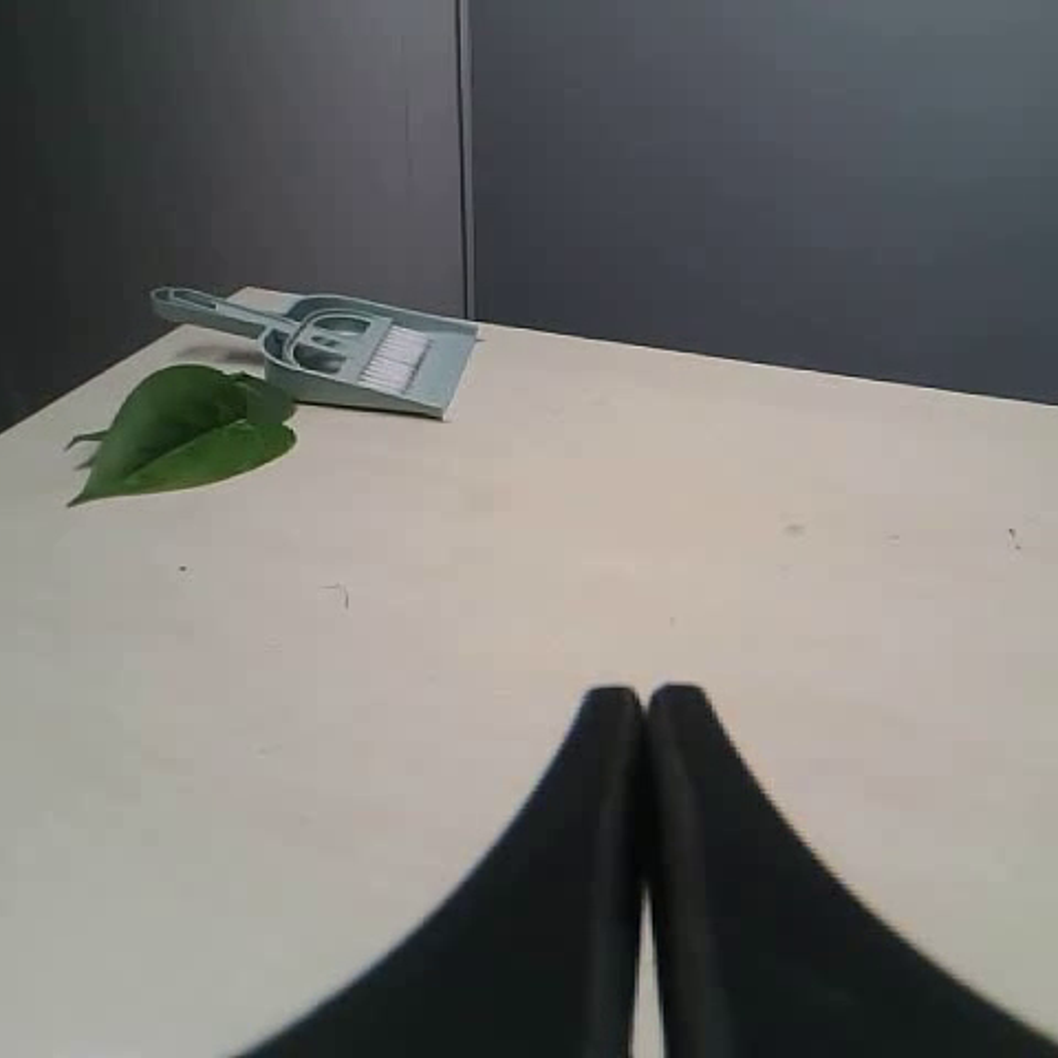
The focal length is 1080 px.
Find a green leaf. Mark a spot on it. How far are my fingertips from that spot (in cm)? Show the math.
Where the fingertips would meet: pixel (647, 770), depth ≈ 12.0 cm
Green leaf: pixel (197, 424), depth ≈ 55.2 cm
Ahead = object depth - fingertip depth = 55.2 - 12.0 = 43.2 cm
Right of the fingertips ≈ -22.1 cm
Down from the fingertips ≈ -6.1 cm
Total distance = √(ahead² + right² + down²) = √(43.2² + (-22.1)² + (-6.1)²) = 48.9 cm
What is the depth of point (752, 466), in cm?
57.2
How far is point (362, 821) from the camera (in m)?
0.352
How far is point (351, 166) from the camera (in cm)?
102.1
